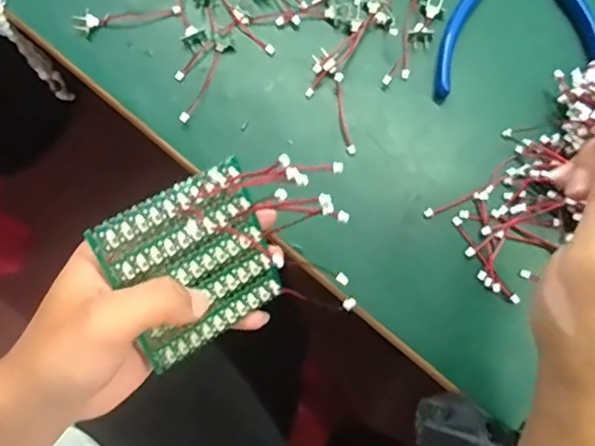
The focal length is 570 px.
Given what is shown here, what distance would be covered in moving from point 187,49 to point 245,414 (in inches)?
12.60

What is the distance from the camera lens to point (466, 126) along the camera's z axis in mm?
347

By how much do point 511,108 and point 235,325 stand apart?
0.212m

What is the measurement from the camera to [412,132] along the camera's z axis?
1.132ft

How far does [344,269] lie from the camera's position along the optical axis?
1.117 ft

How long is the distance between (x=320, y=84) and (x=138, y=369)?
0.644 ft

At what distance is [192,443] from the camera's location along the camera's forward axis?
1.638 feet

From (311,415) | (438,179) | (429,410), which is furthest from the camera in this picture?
(311,415)

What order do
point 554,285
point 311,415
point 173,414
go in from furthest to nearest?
point 311,415, point 173,414, point 554,285

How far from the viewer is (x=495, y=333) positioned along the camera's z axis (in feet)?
1.046

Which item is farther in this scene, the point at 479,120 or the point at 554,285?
the point at 479,120

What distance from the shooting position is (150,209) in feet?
0.888

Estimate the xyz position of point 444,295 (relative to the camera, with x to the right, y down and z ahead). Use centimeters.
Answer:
(8.5, 4.2, 33.0)

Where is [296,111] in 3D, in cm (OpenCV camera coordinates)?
(0.0, -6.8, 34.9)

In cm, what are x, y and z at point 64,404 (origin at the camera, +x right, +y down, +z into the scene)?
(-10.9, 8.5, 26.8)

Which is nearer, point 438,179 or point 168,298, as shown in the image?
point 168,298

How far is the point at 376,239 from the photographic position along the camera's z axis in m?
0.338

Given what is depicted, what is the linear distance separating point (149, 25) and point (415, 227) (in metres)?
0.208

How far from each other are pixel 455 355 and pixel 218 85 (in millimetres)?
214

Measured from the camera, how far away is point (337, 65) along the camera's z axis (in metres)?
0.349

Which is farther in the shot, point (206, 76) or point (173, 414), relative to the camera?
point (173, 414)

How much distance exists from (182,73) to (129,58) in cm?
3.5

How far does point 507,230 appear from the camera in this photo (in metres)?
0.327
